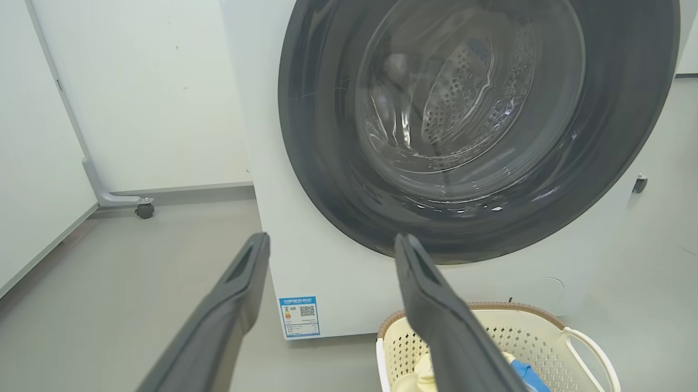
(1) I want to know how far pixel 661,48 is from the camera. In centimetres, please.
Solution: 37.8cm from the camera.
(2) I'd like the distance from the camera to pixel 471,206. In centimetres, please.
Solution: About 48.9cm from the camera.
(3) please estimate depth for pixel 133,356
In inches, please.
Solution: I'd estimate 24.2in.
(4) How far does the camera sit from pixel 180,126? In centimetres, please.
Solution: About 100.0cm from the camera.
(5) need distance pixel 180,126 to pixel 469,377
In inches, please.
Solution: They're about 43.9in apart.
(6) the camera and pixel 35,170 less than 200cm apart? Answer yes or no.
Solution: yes
